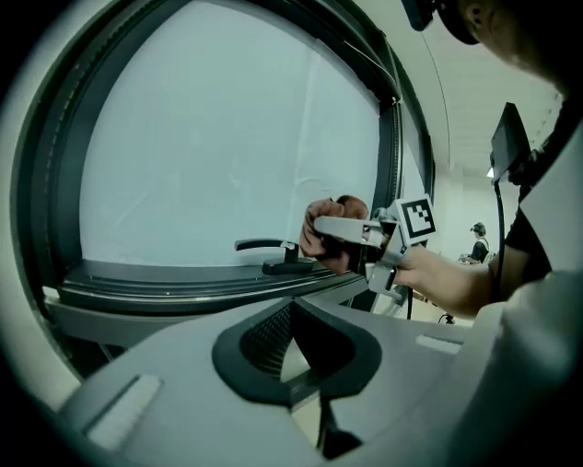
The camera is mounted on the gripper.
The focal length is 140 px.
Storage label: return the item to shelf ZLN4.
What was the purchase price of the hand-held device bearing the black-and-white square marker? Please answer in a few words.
The photo cannot show that
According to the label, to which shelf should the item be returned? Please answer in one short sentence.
The item should be returned to shelf ZLN4.
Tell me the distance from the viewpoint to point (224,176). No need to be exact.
around 22 cm
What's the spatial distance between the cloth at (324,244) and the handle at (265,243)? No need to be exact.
around 10 cm
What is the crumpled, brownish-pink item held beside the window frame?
A piece of cloth
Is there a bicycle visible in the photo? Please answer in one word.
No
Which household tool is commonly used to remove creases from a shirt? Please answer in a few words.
A clothes iron
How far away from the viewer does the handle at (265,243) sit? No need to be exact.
around 24 cm
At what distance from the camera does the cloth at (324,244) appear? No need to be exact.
around 22 cm
